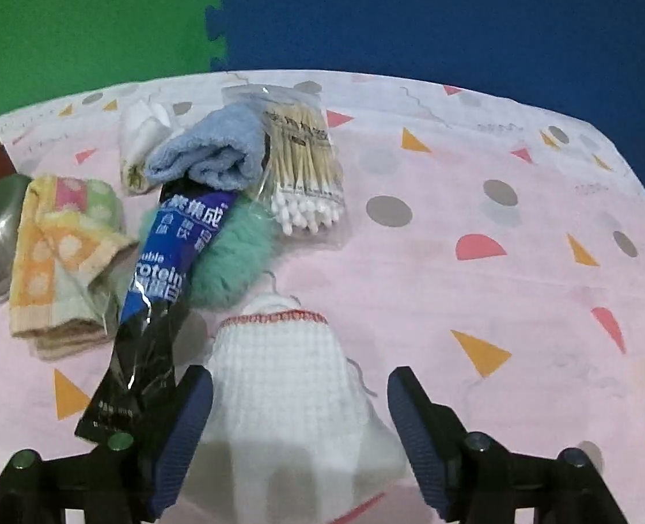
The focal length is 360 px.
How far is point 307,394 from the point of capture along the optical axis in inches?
4.71

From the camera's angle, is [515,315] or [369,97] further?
[369,97]

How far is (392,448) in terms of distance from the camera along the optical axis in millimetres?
115

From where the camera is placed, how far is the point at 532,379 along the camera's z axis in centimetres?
16.0

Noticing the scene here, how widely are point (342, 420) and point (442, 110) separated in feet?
1.108

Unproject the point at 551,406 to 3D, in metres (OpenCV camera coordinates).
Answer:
(0.125, 0.075, 0.149)

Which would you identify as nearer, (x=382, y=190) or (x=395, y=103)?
(x=382, y=190)

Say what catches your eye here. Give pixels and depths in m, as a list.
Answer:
- small white cloth (141, 132): 0.218 m
- rolled blue towel (213, 150): 0.175 m
- pink patterned tablecloth (507, 282): 0.200 m
- white knitted glove (288, 397): 0.118 m

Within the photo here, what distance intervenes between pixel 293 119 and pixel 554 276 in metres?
0.203

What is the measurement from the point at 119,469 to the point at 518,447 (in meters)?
0.167

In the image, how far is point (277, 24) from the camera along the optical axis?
355 mm

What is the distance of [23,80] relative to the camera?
361 millimetres

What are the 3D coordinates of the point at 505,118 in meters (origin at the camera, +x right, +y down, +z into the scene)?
(0.216, -0.168, 0.351)

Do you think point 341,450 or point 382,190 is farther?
point 382,190

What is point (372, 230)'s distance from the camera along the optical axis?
22.2cm

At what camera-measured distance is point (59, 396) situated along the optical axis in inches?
5.45

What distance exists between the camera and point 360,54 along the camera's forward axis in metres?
0.376

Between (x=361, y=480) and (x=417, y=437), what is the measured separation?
37 millimetres
